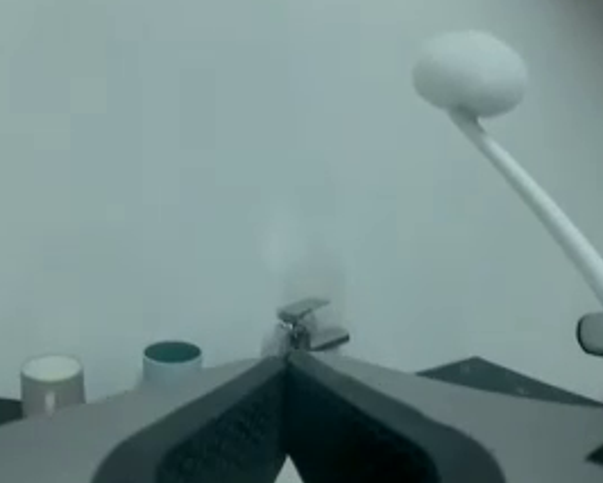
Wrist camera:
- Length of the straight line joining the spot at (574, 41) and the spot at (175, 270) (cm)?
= 183.0
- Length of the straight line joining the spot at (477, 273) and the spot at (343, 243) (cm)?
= 43.4
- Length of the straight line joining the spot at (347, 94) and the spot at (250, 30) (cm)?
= 23.8
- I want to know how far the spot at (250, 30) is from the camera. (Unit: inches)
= 22.2
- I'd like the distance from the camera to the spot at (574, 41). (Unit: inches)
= 45.3
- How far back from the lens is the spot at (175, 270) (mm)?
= 555
